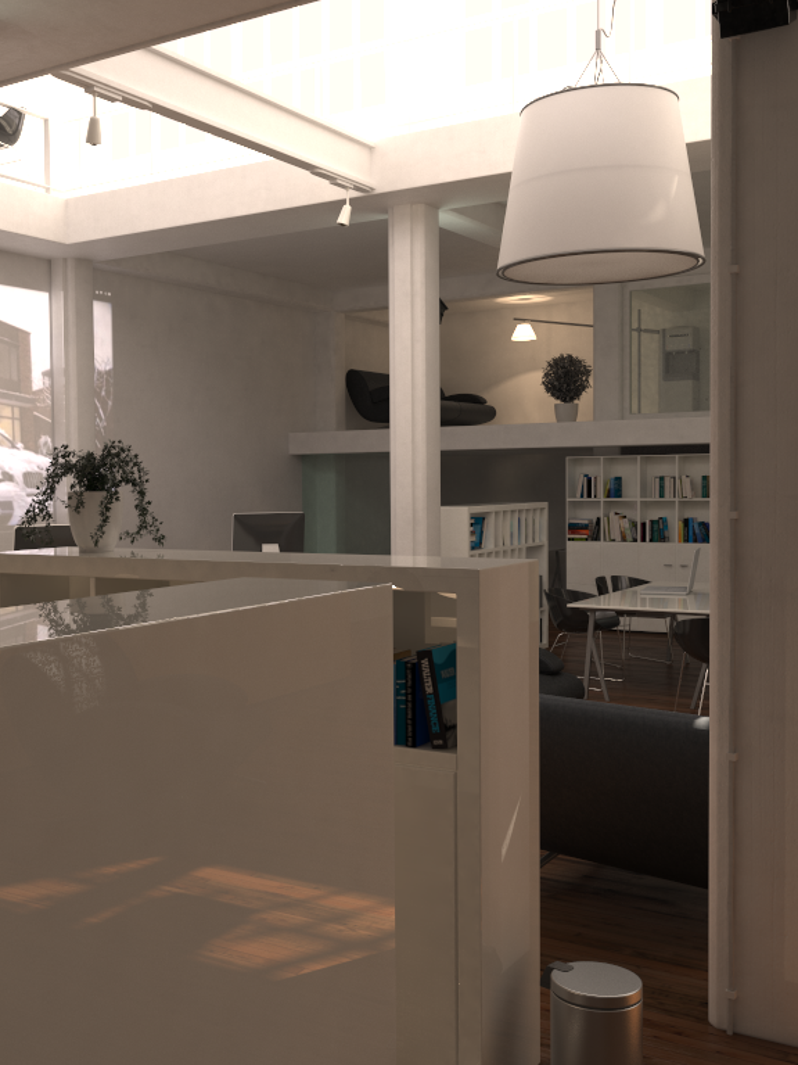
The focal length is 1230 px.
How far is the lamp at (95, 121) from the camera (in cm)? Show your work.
Endpoints: (94, 89), (94, 146)
Actual span ≈ 40.3 cm
Span in the image = 146 - 89 = 57 px
Distance = focal length × actual span / span in the image = 1230 × 40.3 / 57 = 869.6 cm
